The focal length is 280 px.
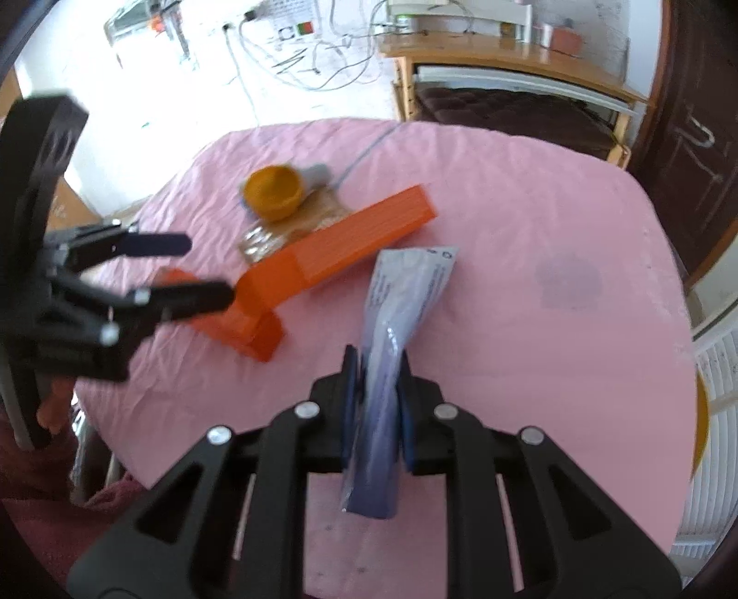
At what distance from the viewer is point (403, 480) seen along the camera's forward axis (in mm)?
106

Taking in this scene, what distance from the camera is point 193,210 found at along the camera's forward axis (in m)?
0.237

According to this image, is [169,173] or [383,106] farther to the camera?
[169,173]

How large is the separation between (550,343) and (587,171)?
8.00 inches

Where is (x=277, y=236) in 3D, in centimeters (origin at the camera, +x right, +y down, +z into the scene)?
(-6.2, -3.5, 17.3)

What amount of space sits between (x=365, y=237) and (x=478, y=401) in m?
0.104

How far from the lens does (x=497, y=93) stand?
0.957 m

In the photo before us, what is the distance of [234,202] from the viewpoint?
23.4cm

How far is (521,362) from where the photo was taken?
129mm

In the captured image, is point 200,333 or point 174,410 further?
point 200,333

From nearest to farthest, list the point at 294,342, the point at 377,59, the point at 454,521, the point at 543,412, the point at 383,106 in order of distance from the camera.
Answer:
the point at 454,521 < the point at 543,412 < the point at 294,342 < the point at 377,59 < the point at 383,106

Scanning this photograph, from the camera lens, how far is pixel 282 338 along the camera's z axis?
0.153 meters

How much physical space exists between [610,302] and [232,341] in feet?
0.757

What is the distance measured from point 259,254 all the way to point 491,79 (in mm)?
920

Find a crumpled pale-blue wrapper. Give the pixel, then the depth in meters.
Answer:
(406, 295), 0.123 meters

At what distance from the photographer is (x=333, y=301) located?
0.164 metres

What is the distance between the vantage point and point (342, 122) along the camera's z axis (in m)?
0.289

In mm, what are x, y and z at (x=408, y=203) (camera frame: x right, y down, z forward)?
(22, -53, 168)
